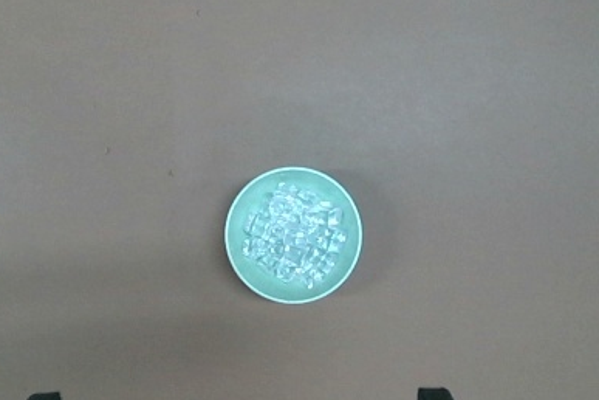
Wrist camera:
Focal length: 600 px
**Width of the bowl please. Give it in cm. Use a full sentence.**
The width of the bowl is 13.7cm.

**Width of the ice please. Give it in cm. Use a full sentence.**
The true width of the ice is 10.0cm.

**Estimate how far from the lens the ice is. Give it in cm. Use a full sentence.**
Judging by eye, the ice is 61.6cm from the camera.

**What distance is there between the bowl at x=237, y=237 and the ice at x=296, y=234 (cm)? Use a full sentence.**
The direct distance between the bowl and the ice works out to 6.0cm.

